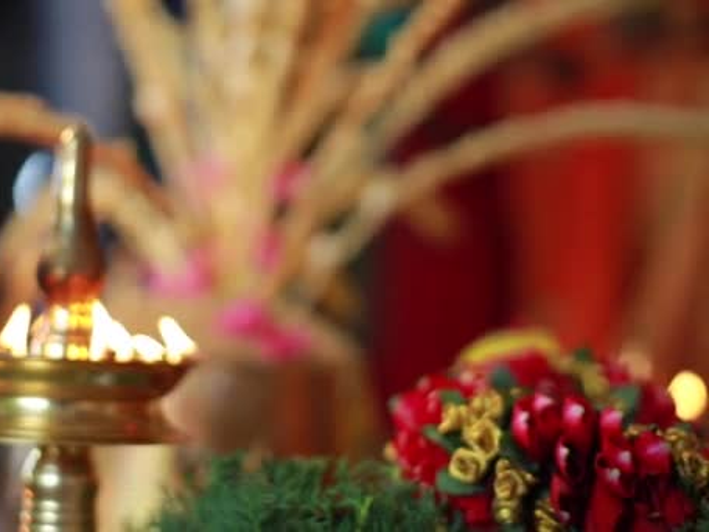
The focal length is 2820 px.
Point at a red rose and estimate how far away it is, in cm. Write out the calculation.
Location: (537, 425)
Edge pixels: (535, 394), (537, 461)
Apparent span = √((537 - 535)² + (461 - 394)²) = 67 px
Physical span ≈ 3.7 cm
Depth = focal length × physical span / apparent span = 2820 × 3.7 / 67 = 155.7 cm
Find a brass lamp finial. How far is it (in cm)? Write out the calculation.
Location: (70, 254)
Edge pixels: (64, 353), (76, 123)
Apparent span = √((76 - 64)² + (353 - 123)²) = 230 px
Physical span ≈ 12.5 cm
Depth = focal length × physical span / apparent span = 2820 × 12.5 / 230 = 153.3 cm
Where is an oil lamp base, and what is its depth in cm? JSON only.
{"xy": [55, 420], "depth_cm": 147.7}
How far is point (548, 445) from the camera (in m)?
1.54
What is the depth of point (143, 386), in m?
1.50
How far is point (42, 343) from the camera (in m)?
1.51
